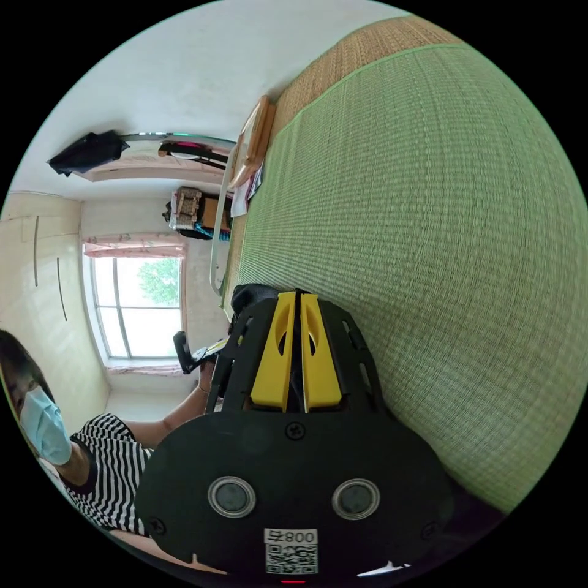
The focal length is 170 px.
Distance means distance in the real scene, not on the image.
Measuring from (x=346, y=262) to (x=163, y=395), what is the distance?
531.0cm

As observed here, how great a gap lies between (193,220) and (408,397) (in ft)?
8.62

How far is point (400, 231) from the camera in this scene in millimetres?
144

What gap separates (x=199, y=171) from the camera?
1.51 metres

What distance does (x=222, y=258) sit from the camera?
3.11 meters

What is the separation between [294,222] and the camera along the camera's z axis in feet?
1.07

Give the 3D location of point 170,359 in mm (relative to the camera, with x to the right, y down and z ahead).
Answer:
(-3119, 1467, 3462)

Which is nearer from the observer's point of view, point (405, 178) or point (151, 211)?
point (405, 178)

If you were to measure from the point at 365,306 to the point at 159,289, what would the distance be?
3.93 metres

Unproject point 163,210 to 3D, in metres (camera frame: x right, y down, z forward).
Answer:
(-2.309, -1.560, 2.232)

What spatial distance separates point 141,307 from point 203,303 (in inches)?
58.45

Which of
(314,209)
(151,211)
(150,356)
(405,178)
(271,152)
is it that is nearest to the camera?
(405,178)

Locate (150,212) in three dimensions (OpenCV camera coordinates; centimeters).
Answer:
(-255.4, -153.0, 214.4)

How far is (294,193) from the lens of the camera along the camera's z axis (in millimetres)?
322

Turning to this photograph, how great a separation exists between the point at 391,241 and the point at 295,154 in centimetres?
33.9

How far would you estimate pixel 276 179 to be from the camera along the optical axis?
408mm

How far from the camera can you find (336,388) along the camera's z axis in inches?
2.55

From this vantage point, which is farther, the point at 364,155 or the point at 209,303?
the point at 209,303

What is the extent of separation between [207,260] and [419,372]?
346.3 centimetres

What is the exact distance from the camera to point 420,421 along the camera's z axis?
11.4 centimetres

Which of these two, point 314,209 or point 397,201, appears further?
point 314,209

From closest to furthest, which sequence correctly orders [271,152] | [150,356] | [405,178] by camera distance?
[405,178] → [271,152] → [150,356]

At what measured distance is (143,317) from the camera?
290.1 cm
